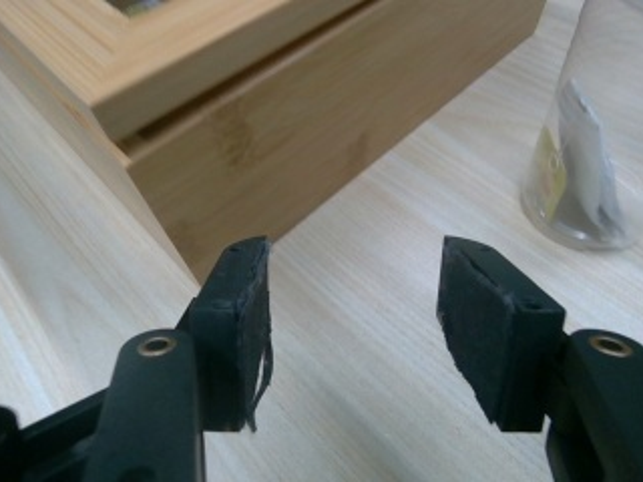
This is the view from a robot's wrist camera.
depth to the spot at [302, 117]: 14.3cm
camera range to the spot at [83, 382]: 15.2cm
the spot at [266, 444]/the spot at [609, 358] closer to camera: The spot at [609, 358]
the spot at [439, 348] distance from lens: 15.1cm
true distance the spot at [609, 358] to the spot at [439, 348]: 9.1cm
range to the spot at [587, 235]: 16.1cm
